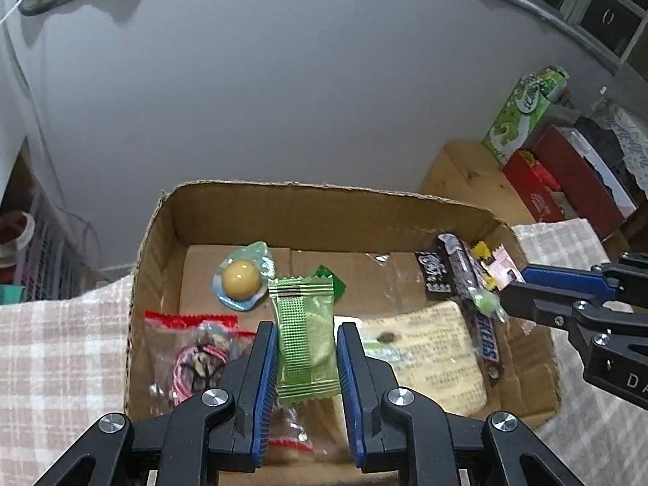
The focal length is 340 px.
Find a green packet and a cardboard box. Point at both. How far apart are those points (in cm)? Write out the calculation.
Green packet: pixel (303, 299), depth ≈ 12.4 cm
Cardboard box: pixel (364, 234), depth ≈ 25.3 cm
Offset in the image plane ≈ 5.2 cm
Depth offset = 25.3 - 12.4 = 12.9 cm
Distance = sqrt(offset in the image plane^2 + depth offset^2) = sqrt(5.2^2 + 12.9^2) = 13.9 cm
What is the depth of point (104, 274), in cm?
85.5
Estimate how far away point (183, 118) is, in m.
0.56
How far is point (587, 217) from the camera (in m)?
0.62
